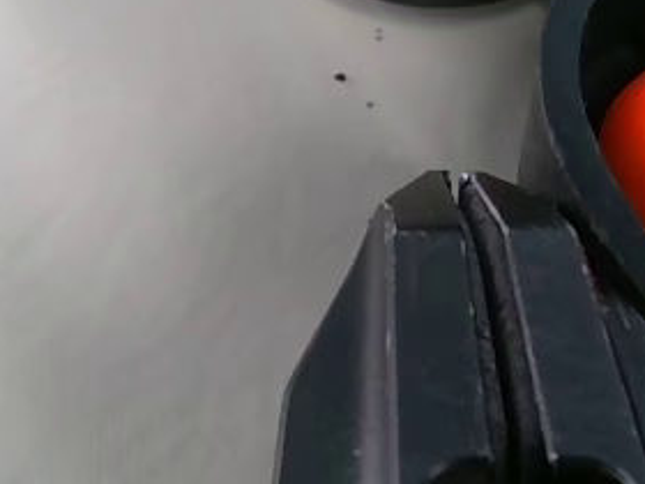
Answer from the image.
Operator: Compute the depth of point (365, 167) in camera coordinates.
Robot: 109 mm
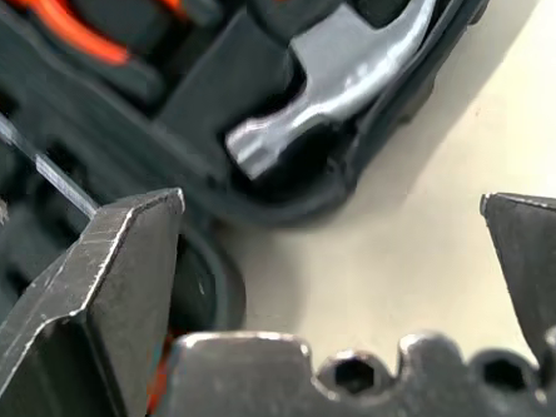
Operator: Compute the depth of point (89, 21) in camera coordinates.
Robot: 183 mm
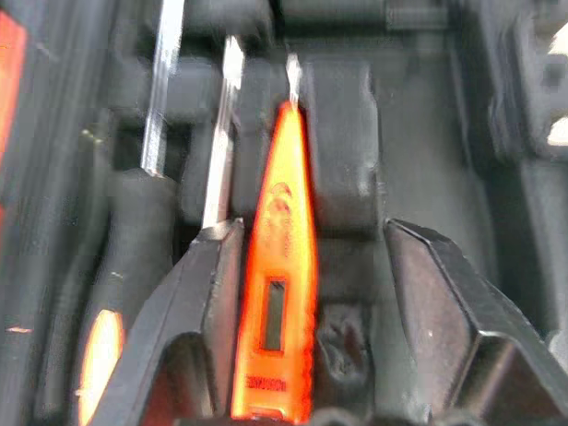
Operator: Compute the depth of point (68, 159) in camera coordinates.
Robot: 111 mm
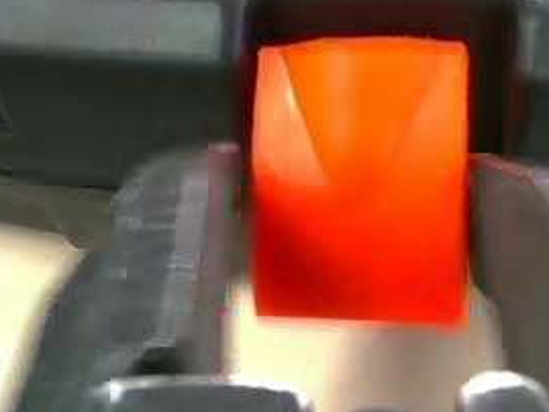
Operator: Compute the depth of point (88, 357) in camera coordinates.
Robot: 68 mm
